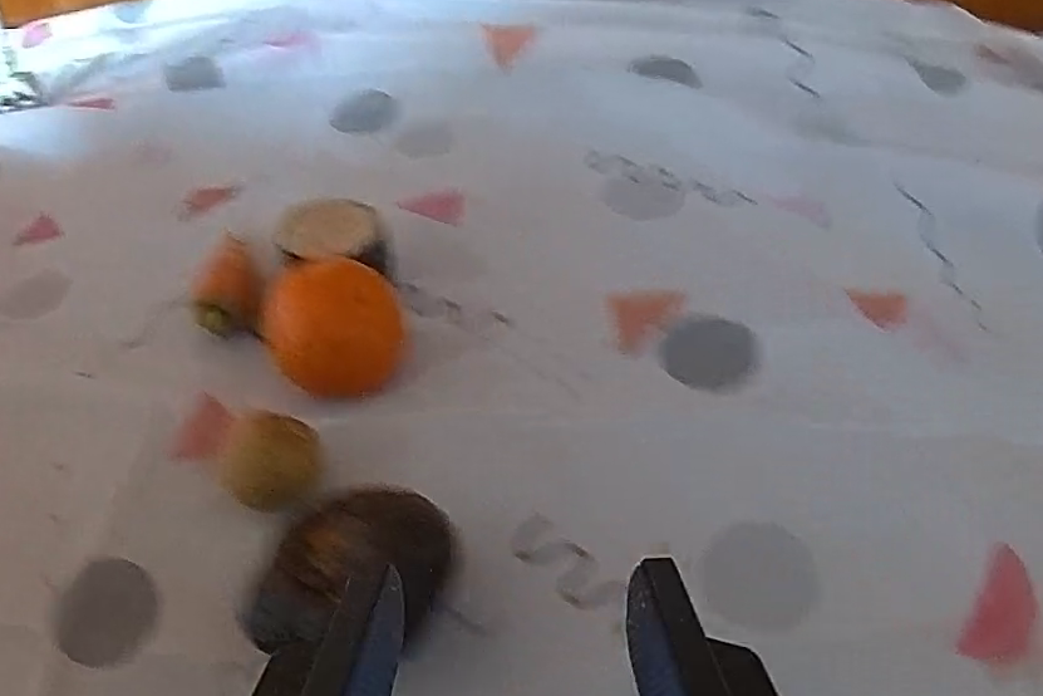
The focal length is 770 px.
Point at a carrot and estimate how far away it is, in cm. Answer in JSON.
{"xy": [226, 298], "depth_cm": 23.7}
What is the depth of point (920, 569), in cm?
17.4
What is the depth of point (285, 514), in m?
0.195
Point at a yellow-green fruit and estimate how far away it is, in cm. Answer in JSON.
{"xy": [267, 462], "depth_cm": 18.6}
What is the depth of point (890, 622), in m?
0.165
